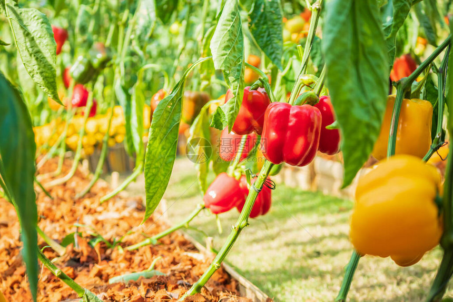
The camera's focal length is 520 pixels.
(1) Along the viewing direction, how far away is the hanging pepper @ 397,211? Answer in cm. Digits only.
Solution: 49.5
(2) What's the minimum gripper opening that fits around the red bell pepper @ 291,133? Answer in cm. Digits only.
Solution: 7.8
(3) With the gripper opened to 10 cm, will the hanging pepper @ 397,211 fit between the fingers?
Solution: Yep.
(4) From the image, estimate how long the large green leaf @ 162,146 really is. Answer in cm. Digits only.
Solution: 19.8
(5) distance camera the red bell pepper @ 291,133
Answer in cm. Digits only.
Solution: 66.9
